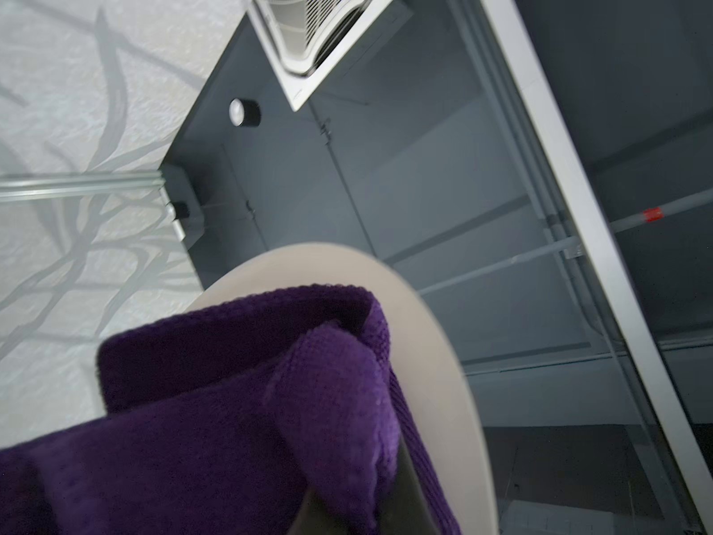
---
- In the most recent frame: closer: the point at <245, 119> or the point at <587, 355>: the point at <587, 355>
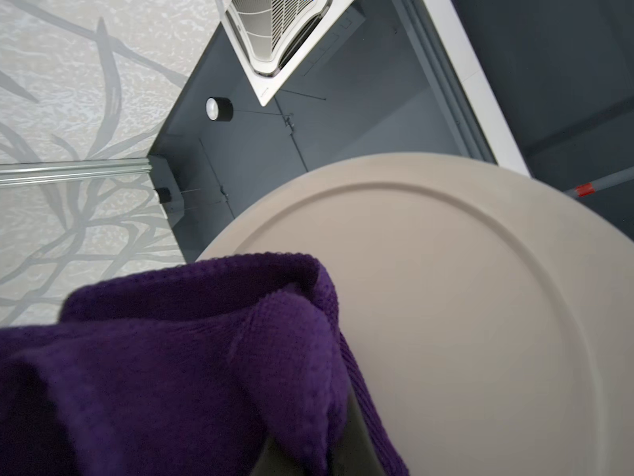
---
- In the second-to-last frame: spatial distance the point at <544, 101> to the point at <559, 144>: 0.16m
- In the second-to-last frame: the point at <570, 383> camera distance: 1.65m
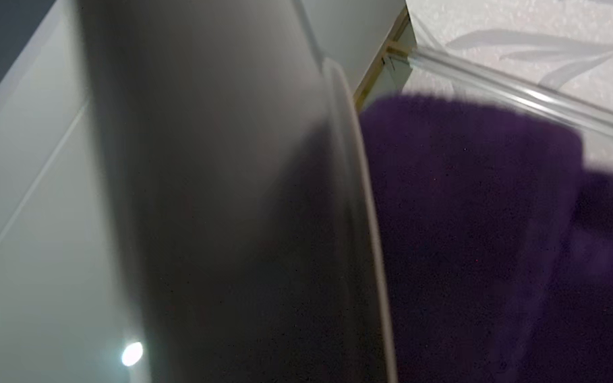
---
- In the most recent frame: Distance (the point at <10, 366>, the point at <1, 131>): 0.81m
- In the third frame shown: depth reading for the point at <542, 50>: 0.67m
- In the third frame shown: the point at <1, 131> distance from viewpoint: 1.45m
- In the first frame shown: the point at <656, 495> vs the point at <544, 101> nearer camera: the point at <544, 101>
